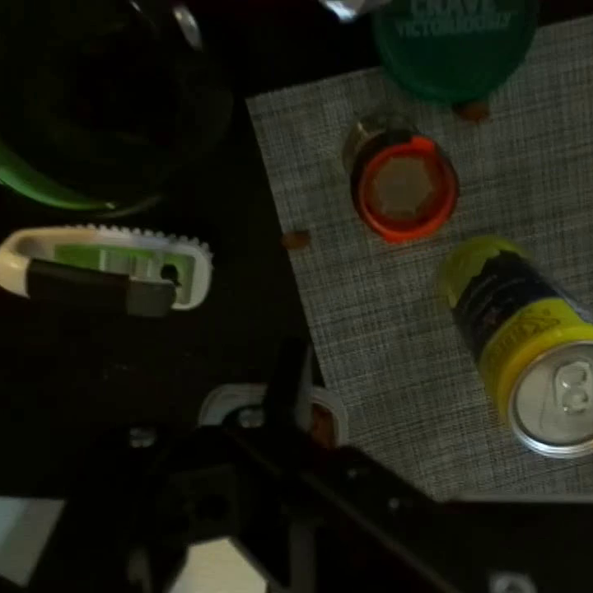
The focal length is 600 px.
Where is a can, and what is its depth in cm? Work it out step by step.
Location: (556, 365)
Edges: (487, 392), (576, 303)
Size in pixels = √((576 − 487)² + (392 − 303)²) = 126 px
Physical size ≈ 5.8 cm
Distance = focal length × physical size / size in pixels = 600 × 5.8 / 126 = 27.6 cm
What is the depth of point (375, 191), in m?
0.237
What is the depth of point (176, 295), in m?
0.335
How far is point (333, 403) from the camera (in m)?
0.377
